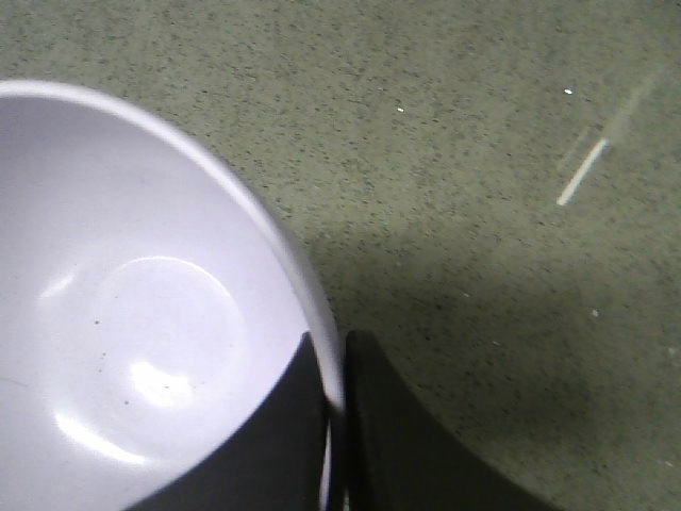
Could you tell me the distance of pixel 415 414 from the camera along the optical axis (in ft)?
0.272

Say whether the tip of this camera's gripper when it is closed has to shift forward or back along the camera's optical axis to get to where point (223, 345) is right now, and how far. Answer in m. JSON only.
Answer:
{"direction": "forward", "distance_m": 0.038}

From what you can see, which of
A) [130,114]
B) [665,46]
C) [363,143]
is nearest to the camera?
[130,114]

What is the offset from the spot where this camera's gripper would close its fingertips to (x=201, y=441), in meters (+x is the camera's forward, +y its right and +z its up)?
(0.034, -0.040, -0.029)

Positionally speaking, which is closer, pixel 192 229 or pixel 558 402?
pixel 192 229

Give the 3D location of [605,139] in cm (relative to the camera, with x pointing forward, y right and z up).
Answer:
(37.5, 18.7, 6.9)

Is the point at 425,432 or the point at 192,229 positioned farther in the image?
the point at 192,229

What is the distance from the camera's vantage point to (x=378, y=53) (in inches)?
16.13

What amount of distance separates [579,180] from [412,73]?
14.3cm

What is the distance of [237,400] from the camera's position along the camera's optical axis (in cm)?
15.3

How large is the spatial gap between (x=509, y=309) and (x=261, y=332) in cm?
22.0

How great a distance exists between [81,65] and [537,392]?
403mm

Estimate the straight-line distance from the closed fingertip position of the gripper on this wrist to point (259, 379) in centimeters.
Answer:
4.0

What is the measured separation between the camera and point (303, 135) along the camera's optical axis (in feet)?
1.243

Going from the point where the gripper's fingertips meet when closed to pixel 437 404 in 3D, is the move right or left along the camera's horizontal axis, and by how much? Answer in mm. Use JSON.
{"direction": "right", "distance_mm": 57}

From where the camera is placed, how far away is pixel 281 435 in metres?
0.076

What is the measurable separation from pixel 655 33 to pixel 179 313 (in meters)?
0.424

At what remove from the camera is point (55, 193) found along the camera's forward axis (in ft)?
0.485

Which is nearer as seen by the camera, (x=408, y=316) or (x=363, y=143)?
(x=408, y=316)

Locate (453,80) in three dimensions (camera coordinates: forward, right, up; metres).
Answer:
(0.399, 0.085, 0.118)

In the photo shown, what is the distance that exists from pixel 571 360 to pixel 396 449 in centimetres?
28.0

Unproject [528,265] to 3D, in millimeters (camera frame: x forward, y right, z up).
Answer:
(341, 121, -18)

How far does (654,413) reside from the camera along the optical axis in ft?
0.997

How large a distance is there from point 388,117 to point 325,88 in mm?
53

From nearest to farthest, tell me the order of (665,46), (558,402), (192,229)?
(192,229), (558,402), (665,46)

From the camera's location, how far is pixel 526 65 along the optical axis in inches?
15.85

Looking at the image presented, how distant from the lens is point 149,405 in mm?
161
